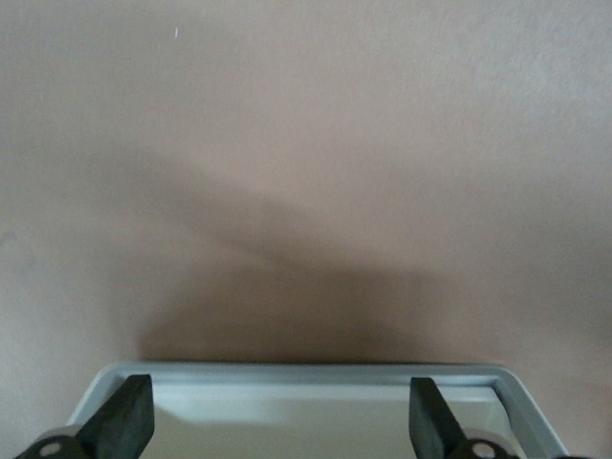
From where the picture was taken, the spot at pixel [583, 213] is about 26 cm away.
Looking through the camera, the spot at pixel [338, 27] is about 22 cm away.
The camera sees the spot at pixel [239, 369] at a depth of 30 cm.
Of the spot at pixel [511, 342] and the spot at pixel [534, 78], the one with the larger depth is the spot at pixel [511, 342].
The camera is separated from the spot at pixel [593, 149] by 24 cm.
